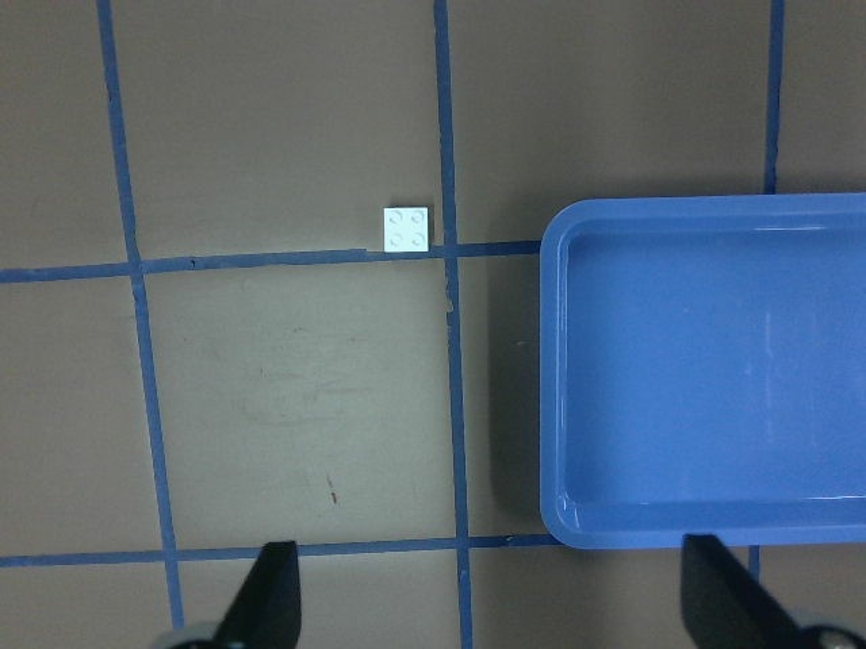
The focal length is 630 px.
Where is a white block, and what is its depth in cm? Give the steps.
Pixel: (403, 222)
Edge pixels: (406, 207), (406, 250)
Apparent size = 250 − 207 = 43 px
True size ≈ 3.2 cm
Depth = focal length × true size / apparent size = 630 × 3.2 / 43 = 46.9 cm
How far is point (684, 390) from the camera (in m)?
0.491
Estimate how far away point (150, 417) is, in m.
0.497
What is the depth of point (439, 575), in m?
0.518
